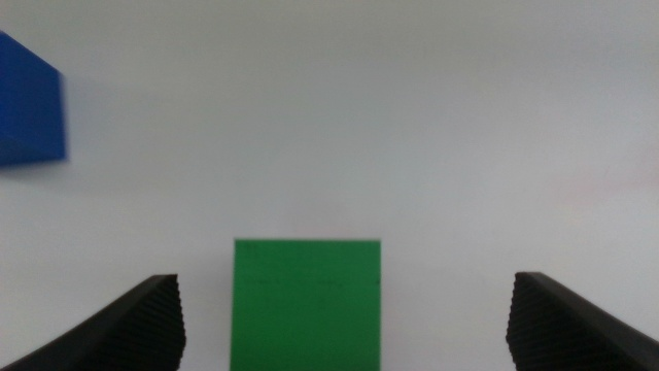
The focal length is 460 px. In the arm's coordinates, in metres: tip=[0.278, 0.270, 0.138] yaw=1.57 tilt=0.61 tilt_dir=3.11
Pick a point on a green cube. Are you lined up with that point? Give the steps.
Green cube: pixel (305, 325)
Spot straight below the gripper: (344, 312)
Error right in the picture ~ -0.013 m
Error up in the picture ~ -0.003 m
Picture right, in the arm's axes = (cos(yaw), sin(yaw)) = (cos(1.57), sin(1.57)) = (0.001, 1.000)
Picture up, in the arm's axes = (-sin(yaw), cos(yaw)) = (-1.000, 0.001)
Move = error right * picture right + error up * picture up = -0.013 * (0.001, 1.000) + (-0.003) * (-1.000, 0.001) = (0.003, -0.013) m
Target = tip + move = (0.278, 0.270) + (0.003, -0.013) = (0.281, 0.257) m
Distance to move = sqrt(0.003**2 + (-0.013)**2) = 0.013 m
Lined up (within 0.02 m)? 0.013 < 0.02, so yes
